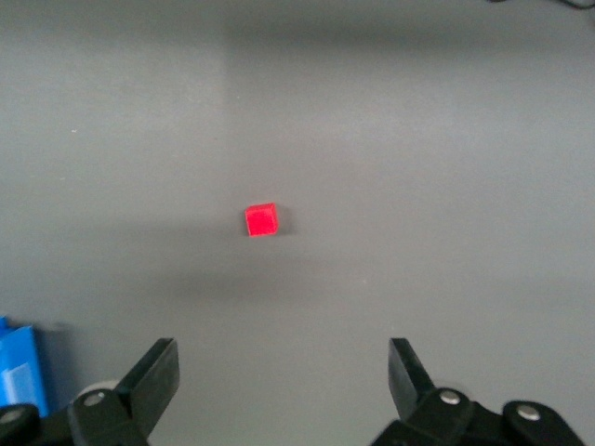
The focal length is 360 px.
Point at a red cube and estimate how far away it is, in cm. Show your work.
Position in the image: (261, 216)
Edges: (247, 222), (277, 217)
Apparent span = √((277 − 247)² + (222 − 217)²) = 30 px
Actual span ≈ 4.0 cm
Distance = focal length × actual span / apparent span = 360 × 4.0 / 30 = 48.0 cm
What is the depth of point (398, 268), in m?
0.52
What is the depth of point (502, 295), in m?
0.52
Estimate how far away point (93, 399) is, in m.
0.10
